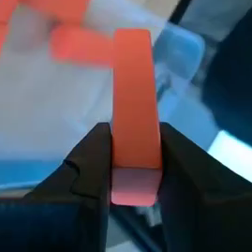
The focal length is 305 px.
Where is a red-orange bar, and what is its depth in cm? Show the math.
Location: (132, 93)
Edge pixels: (112, 118), (156, 118)
Apparent span = 156 - 112 = 44 px
Actual span: about 1.3 cm
Depth = focal length * actual span / apparent span = 305 * 1.3 / 44 = 9.0 cm
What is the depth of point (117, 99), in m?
0.10
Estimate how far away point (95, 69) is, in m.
0.31
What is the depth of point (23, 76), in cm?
26.1
